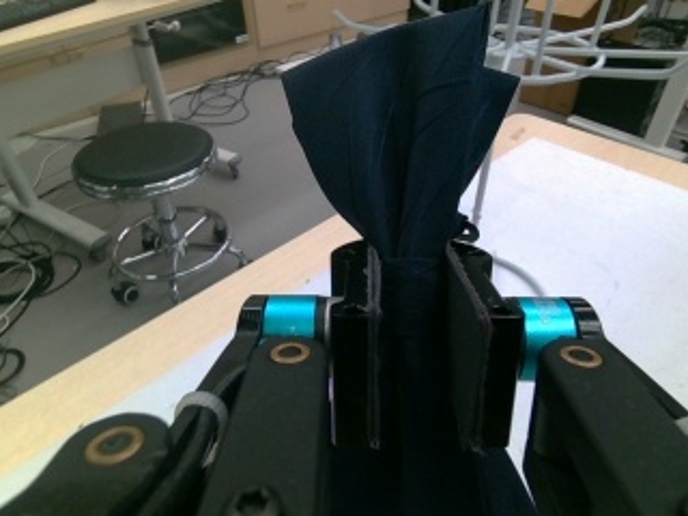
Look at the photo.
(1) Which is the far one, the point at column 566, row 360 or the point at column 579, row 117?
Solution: point at column 579, row 117
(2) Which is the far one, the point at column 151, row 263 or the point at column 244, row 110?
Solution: point at column 244, row 110
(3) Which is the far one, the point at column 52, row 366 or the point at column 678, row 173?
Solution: point at column 52, row 366
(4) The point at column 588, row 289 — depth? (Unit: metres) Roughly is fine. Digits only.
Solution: 0.40
